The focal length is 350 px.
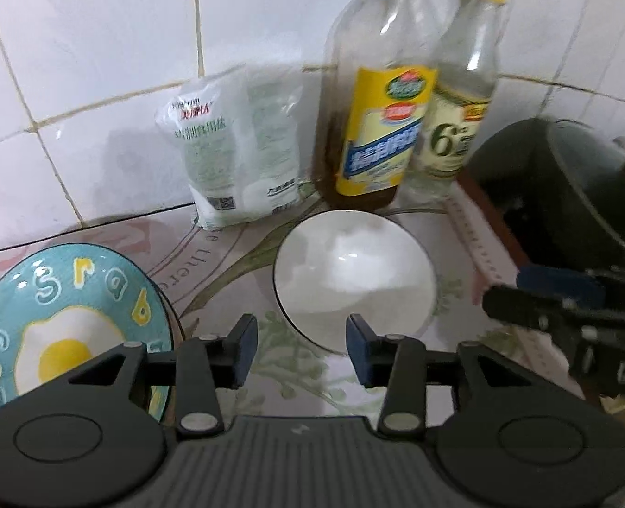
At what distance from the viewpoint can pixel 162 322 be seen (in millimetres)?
214

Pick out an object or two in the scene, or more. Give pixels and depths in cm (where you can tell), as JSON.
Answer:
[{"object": "white bag", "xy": [239, 150], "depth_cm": 25.7}, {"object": "turquoise plate", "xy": [77, 280], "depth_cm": 24.2}, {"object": "yellow-capped clear bottle", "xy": [457, 108]}, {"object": "white bowl", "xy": [352, 270], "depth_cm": 27.9}, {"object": "yellow-labelled bottle", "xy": [378, 141], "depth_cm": 26.8}]

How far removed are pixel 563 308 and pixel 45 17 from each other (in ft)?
1.13

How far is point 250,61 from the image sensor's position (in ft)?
0.76

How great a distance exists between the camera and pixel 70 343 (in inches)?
8.56

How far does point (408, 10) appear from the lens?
0.19m

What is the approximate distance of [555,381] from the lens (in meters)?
0.26

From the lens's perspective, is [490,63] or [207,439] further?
[490,63]

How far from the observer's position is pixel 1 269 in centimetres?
25.7

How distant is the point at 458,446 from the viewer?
0.173 feet

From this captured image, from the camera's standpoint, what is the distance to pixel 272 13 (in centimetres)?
20.9

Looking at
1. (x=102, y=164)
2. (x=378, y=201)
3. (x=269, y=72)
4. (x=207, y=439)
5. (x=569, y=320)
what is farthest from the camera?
(x=378, y=201)

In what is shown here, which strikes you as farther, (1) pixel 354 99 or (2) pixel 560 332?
(1) pixel 354 99

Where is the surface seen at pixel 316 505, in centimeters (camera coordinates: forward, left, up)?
(4.3, -0.1, -3.8)

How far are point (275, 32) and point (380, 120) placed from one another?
0.352ft

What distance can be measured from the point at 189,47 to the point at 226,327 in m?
0.22

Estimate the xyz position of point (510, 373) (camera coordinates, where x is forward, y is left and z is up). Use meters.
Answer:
(0.078, -0.053, -0.032)

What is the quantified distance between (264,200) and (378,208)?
0.12 metres
